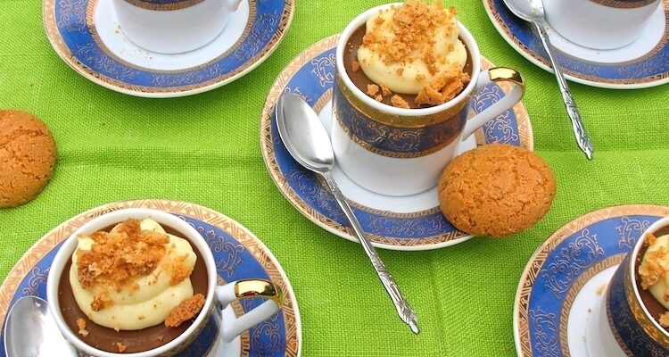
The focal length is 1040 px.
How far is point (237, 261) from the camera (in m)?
0.424
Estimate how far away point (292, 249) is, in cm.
45.8
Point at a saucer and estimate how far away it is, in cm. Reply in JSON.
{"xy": [365, 203], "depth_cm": 45.1}
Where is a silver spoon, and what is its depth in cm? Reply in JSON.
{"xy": [321, 162], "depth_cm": 45.6}
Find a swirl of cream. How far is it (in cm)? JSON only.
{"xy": [145, 291], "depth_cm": 36.0}
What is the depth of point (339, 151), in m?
0.456
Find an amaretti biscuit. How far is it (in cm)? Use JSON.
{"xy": [496, 190], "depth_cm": 42.7}
